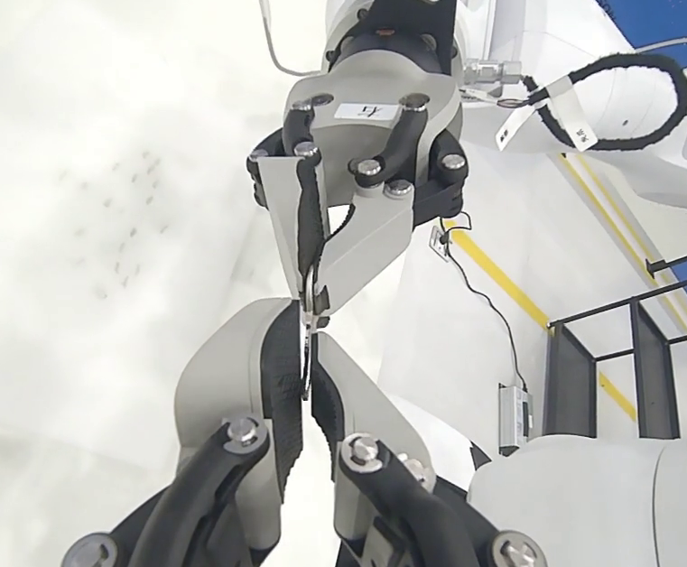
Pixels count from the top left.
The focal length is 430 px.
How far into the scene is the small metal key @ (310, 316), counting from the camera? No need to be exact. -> 14cm.
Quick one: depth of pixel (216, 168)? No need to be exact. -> 37cm.
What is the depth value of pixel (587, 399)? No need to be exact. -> 229cm.
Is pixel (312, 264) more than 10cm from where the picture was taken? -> Yep.
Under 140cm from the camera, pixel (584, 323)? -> Nope.
